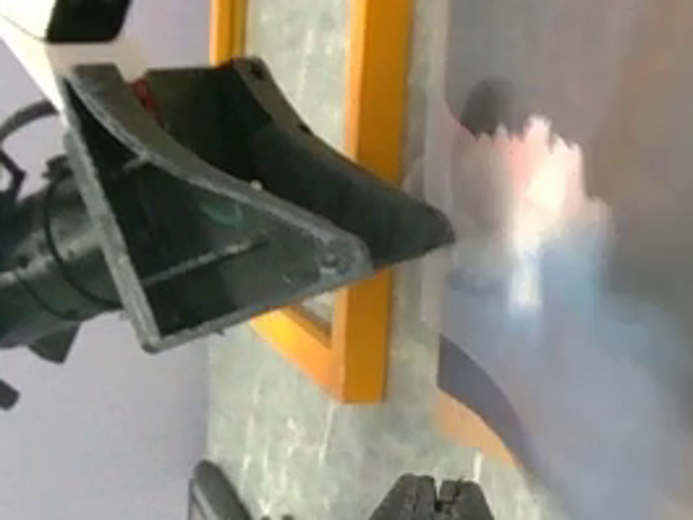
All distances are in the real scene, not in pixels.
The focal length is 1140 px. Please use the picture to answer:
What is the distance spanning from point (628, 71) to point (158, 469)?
700mm

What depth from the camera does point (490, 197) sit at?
15.90 inches

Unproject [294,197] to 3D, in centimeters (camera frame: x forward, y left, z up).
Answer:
(45.4, 1.9, 2.4)

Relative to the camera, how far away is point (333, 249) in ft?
1.24

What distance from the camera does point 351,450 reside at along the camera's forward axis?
556 millimetres

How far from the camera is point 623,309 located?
0.32 meters

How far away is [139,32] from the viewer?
34.41 inches

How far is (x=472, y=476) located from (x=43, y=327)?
178 mm

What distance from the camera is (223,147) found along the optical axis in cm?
45.2

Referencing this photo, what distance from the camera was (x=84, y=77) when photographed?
1.304ft

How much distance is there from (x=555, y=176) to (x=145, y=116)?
0.14 metres

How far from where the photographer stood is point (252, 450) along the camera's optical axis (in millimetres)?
765

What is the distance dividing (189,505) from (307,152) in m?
0.55

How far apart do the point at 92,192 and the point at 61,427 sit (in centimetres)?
55.3

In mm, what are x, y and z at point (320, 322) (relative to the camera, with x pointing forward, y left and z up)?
(580, 12, -33)

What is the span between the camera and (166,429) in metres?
0.94

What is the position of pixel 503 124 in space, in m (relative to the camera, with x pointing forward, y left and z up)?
(0.395, -0.055, 0.047)
